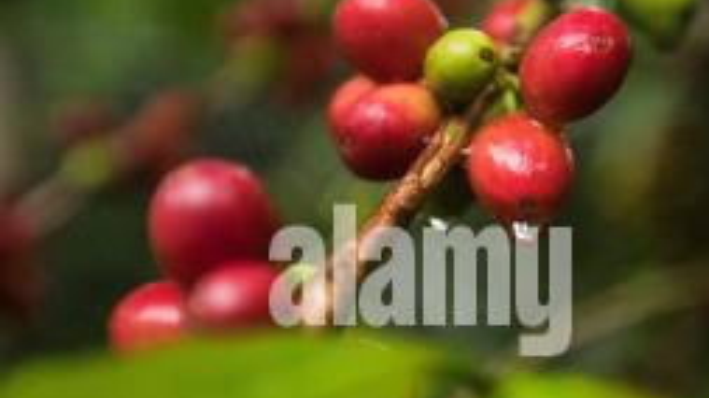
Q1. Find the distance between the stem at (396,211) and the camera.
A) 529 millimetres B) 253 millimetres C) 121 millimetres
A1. B) 253 millimetres

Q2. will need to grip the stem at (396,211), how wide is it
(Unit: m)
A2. 0.003 metres.

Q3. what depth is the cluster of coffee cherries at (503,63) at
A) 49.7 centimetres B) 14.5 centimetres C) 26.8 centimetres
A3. C) 26.8 centimetres

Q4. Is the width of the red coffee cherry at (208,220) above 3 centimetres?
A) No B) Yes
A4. A) No

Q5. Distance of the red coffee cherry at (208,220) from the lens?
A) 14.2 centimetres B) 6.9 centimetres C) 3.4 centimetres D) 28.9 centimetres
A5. D) 28.9 centimetres

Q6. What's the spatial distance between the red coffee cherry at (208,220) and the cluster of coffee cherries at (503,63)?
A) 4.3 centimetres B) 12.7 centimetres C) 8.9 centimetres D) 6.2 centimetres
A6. A) 4.3 centimetres

